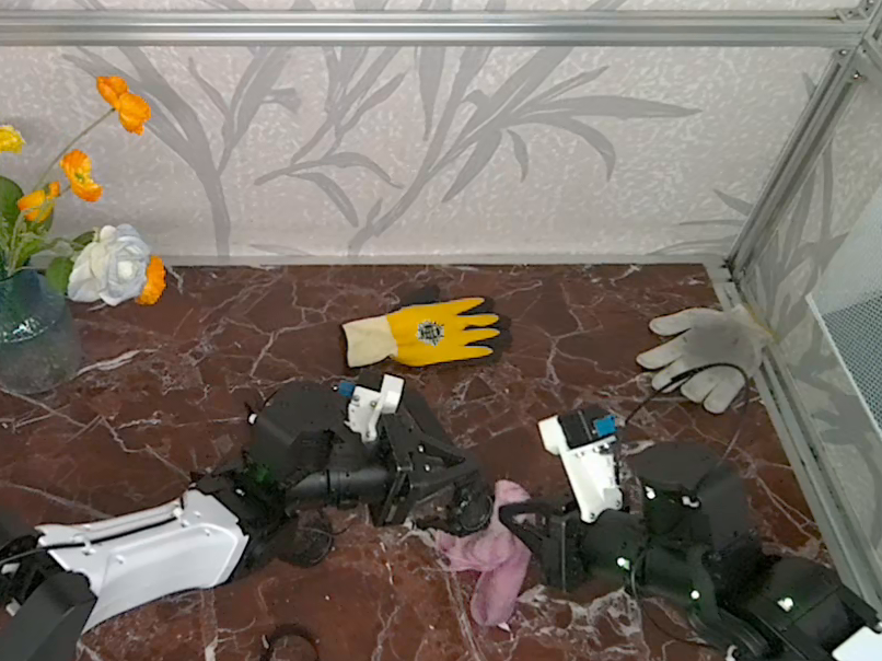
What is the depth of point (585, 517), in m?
0.660
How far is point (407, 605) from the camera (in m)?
0.896
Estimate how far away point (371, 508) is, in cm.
73.1
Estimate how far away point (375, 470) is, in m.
0.722
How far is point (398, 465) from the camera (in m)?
0.699
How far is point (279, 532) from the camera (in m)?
0.667
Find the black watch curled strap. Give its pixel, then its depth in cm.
(291, 652), 86.3 cm
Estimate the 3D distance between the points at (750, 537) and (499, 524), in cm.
23.1
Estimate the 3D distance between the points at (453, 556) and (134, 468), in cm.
41.7
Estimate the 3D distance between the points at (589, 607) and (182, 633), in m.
0.453
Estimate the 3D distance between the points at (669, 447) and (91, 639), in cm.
62.6
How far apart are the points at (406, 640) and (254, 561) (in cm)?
30.3
